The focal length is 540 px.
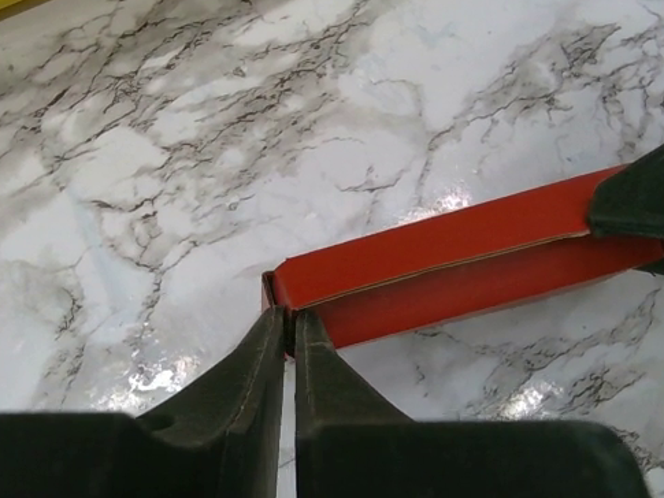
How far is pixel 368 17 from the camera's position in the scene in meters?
0.279

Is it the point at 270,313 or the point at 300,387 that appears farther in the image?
the point at 270,313

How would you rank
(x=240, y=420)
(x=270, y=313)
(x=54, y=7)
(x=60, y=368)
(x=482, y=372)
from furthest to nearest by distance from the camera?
(x=54, y=7) → (x=482, y=372) → (x=60, y=368) → (x=270, y=313) → (x=240, y=420)

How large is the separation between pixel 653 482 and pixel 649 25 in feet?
0.776

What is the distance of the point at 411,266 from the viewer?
0.151m

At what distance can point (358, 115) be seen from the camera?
26.2 cm

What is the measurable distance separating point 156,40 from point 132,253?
0.358ft

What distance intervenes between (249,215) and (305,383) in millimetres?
157

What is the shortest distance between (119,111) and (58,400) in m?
0.132

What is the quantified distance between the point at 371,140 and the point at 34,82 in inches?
6.36

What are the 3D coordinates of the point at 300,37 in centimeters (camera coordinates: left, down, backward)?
(1.6, -10.7, -27.1)

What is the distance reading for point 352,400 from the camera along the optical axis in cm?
8.5

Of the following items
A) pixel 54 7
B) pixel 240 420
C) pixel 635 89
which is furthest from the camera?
pixel 635 89

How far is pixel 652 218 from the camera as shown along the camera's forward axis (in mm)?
149

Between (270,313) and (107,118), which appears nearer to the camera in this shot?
(270,313)

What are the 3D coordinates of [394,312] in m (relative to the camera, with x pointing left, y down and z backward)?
(-0.019, 0.019, -0.162)

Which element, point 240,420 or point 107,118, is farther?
point 107,118

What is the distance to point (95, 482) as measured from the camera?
0.031 m

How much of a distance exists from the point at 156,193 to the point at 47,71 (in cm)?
8.2

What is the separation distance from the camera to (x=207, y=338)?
224 mm

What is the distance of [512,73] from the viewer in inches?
11.03

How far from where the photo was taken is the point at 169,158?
0.245 m

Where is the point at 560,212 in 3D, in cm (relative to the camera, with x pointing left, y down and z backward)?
(-6.9, -1.1, -16.3)
